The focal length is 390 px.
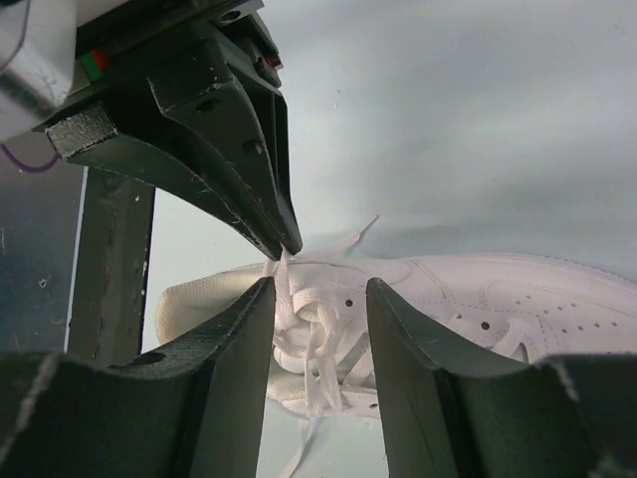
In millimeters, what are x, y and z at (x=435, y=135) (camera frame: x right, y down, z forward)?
(80, -75, 277)

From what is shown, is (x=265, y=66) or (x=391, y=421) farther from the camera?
(x=265, y=66)

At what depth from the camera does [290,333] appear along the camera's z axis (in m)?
0.19

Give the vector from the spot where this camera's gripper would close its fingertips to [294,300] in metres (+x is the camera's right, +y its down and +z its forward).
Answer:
(-0.012, 0.011, 0.031)

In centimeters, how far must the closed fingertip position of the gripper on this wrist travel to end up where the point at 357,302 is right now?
4.3

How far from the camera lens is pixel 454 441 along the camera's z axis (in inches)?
2.32

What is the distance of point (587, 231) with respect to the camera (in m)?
0.23

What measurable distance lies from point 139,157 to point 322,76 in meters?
0.24

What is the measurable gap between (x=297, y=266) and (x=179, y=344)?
128mm

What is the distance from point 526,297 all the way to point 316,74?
0.808ft

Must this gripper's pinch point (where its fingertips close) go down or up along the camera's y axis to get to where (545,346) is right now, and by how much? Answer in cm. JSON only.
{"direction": "down", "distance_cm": 3.1}

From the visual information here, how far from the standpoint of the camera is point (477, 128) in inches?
10.39

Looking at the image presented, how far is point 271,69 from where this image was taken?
6.78 inches

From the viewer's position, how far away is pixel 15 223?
54.1cm

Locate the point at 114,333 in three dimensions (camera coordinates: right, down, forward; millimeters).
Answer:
(-221, 98, 411)

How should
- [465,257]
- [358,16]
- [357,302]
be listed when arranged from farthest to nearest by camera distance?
[358,16]
[465,257]
[357,302]

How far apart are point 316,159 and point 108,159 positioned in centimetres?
21.2

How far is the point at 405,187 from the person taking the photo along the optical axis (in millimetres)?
283

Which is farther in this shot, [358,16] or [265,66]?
[358,16]

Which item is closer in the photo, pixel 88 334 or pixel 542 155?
pixel 542 155

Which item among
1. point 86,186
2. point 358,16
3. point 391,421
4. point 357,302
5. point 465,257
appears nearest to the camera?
point 391,421

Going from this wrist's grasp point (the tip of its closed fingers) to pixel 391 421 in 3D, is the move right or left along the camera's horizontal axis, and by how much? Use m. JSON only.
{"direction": "right", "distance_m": 0.019}

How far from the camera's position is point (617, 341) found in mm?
172

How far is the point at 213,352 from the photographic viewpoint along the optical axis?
0.261 ft

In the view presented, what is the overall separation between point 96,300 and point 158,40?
40.8 centimetres

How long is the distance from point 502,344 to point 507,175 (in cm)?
12.3

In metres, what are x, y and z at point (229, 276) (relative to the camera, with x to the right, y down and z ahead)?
(-0.057, 0.021, 0.236)
